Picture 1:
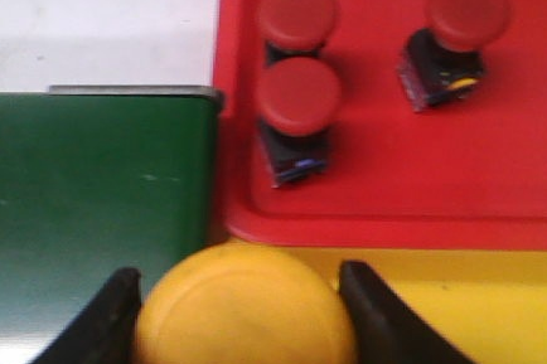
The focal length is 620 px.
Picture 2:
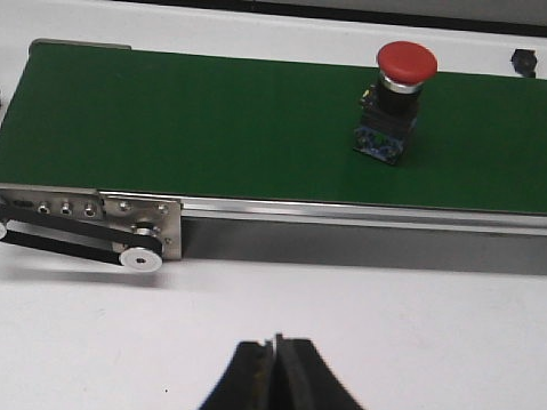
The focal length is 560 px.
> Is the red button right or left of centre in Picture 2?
right
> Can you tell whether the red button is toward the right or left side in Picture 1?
right
